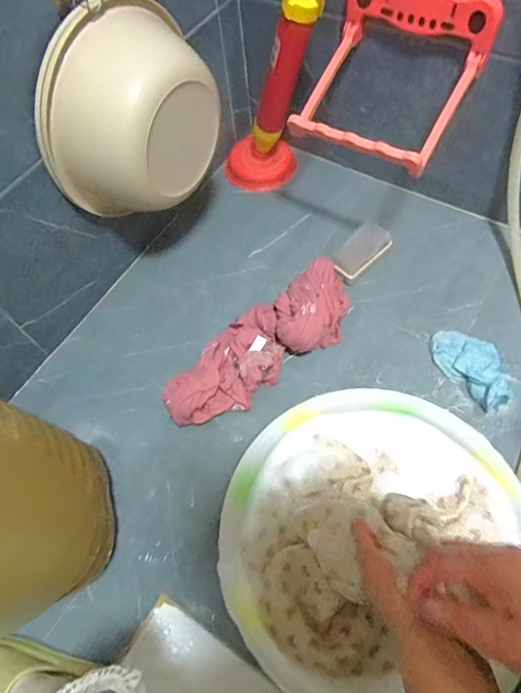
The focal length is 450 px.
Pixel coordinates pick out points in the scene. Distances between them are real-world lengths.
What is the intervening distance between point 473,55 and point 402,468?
589 mm

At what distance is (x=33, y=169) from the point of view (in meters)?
0.608

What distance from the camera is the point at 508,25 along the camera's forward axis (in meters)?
0.625

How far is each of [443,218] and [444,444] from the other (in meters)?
0.492

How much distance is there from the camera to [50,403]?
749 mm

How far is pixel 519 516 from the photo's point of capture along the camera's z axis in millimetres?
521

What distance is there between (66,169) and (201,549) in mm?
562

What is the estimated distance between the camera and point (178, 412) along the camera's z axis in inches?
27.39

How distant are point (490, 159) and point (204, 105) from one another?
491mm

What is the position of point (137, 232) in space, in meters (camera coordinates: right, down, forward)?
(-0.236, -0.220, 0.873)

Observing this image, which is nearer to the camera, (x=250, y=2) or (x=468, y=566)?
(x=468, y=566)

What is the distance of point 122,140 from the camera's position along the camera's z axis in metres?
0.615

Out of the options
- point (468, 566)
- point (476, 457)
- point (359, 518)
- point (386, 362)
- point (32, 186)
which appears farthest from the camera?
point (386, 362)

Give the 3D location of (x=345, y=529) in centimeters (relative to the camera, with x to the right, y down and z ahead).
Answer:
(8.2, 17.6, 43.7)

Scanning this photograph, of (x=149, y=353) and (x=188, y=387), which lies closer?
(x=188, y=387)

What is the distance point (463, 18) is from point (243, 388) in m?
0.607

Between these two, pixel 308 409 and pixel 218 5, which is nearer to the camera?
pixel 308 409

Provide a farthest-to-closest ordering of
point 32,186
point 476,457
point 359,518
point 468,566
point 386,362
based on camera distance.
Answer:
point 386,362 > point 32,186 > point 476,457 > point 359,518 > point 468,566

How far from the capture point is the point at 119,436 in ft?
2.334

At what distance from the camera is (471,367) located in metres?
0.702

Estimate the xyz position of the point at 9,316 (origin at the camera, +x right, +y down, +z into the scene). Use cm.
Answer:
(-38.4, -4.7, 69.4)

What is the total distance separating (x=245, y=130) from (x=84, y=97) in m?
0.464

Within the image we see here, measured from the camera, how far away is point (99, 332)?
81.7cm
